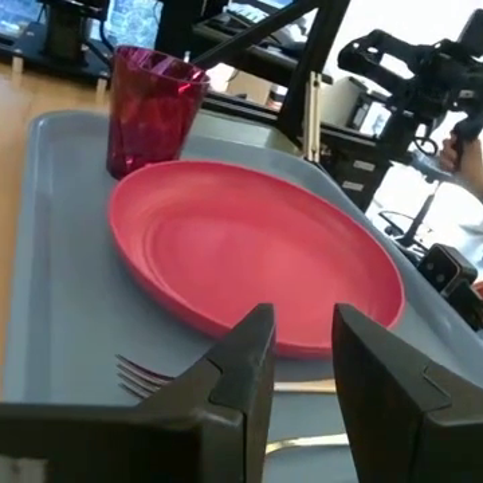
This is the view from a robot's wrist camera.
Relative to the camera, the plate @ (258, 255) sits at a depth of 38 centimetres.
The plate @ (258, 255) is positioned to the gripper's left.
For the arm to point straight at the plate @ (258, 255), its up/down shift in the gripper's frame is 8 centimetres down.
